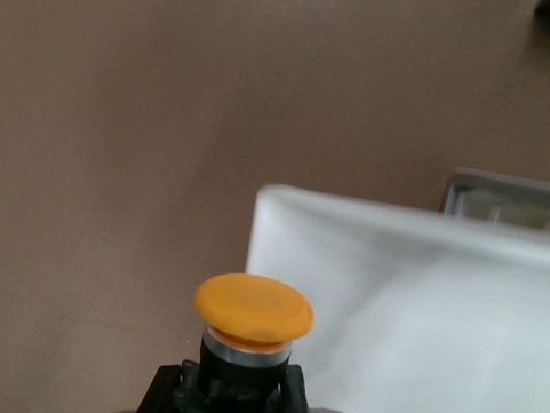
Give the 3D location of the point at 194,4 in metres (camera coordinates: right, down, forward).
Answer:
(-0.067, -0.170, 0.376)

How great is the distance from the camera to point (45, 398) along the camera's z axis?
0.46 m

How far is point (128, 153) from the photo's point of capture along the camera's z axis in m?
0.40

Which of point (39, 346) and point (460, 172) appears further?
point (39, 346)

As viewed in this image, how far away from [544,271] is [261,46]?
0.28 m

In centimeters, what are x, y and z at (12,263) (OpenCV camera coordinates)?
(-26.2, 5.7, 42.6)

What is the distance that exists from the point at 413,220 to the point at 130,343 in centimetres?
36.0

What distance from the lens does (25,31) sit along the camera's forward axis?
1.258 feet

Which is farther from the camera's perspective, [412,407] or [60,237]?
[60,237]

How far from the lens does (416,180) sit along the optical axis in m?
0.40

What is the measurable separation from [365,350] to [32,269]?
1.172 feet

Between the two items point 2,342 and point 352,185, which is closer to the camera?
point 352,185

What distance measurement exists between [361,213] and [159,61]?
0.28 meters

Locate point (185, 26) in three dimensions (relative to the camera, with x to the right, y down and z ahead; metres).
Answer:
(-0.076, -0.152, 0.380)

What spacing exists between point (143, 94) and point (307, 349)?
0.922ft

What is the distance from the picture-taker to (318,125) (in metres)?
0.39

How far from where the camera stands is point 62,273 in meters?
0.43

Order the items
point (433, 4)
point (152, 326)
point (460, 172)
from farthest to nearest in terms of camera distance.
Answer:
point (152, 326) > point (460, 172) > point (433, 4)

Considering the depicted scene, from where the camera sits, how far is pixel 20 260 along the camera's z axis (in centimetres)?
42.5

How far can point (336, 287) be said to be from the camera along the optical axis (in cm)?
19.3

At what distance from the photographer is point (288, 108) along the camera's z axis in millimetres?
391

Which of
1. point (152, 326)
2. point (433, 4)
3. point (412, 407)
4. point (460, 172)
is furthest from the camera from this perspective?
point (152, 326)

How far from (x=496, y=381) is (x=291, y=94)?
10.62 inches
